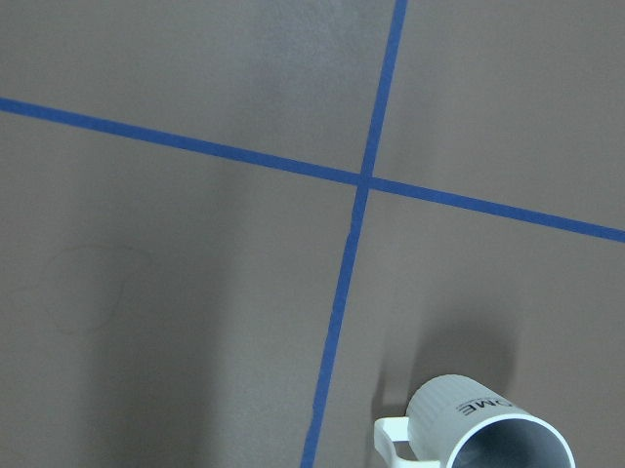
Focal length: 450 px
Q1. How far away from the viewer does pixel (225, 443) sit?
A1. 34.8 centimeters or so.

Q2. What distance separates pixel (141, 25) from the camera?
A2. I'd estimate 34.8 centimeters.

Q3. Range to pixel (463, 56)?
A3. 37.2 centimeters from the camera.

Q4. Work out how far pixel (517, 107) is from the camera's viewpoint.
A4. Estimated at 37.6 centimeters.

